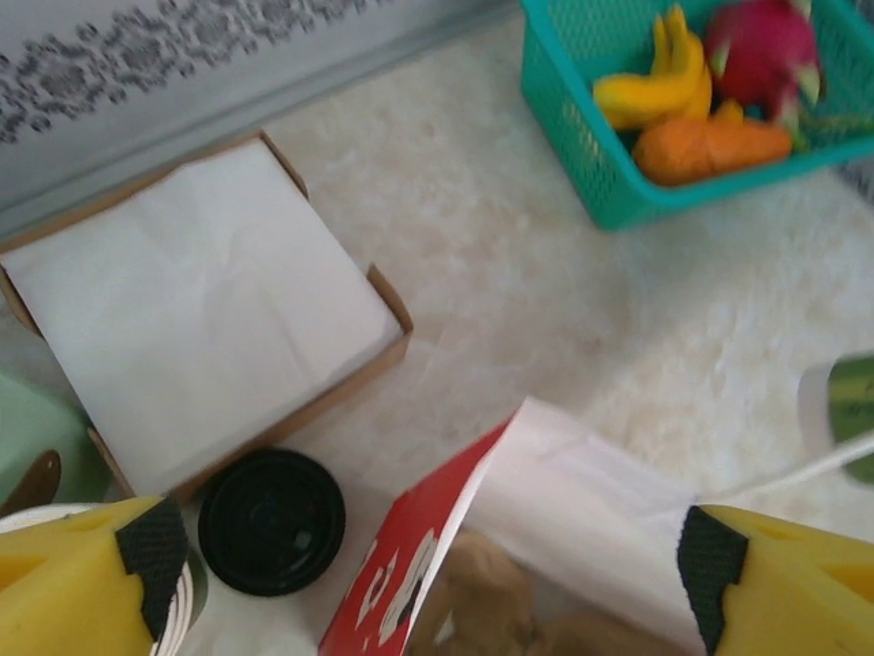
Question: How far forward along the gripper's axis does the cardboard box seen at column 396, row 351 sit relative to the gripper's fingertips in mm? A rough figure will do.
Answer: about 280 millimetres

Question: Given the gripper's current pointing direction, how far ahead of the fingertips is the black lid seen at column 271, row 525 in mm? A rough figure will do.
Answer: about 190 millimetres

Question: Does reaching the cardboard box seen at column 396, row 351 mean moving the hand left or right?
Answer: left

